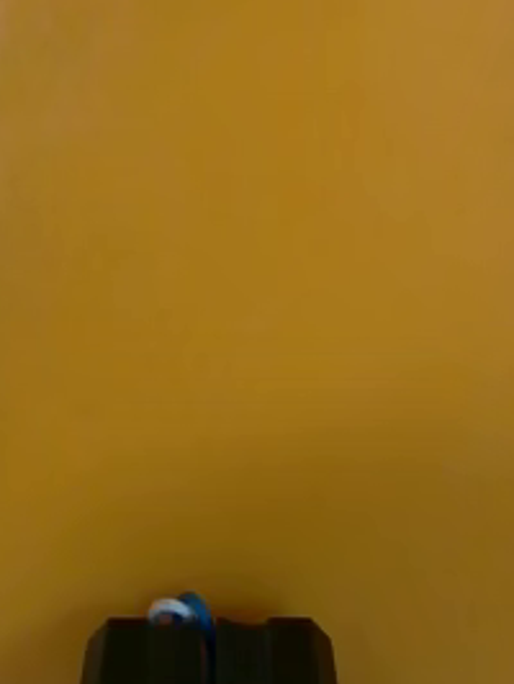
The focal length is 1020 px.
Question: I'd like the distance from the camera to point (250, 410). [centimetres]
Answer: The camera is 10.2 cm from point (250, 410).

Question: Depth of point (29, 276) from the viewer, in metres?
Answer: 0.097 m from the camera.

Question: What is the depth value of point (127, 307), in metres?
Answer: Point (127, 307) sits about 0.098 m away.

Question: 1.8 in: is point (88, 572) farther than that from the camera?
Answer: Yep.

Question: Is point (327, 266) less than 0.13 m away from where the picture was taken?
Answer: Yep.

